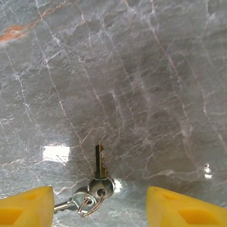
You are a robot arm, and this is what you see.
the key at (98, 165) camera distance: 101 mm
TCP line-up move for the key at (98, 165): left: 1 mm, then up: 8 mm
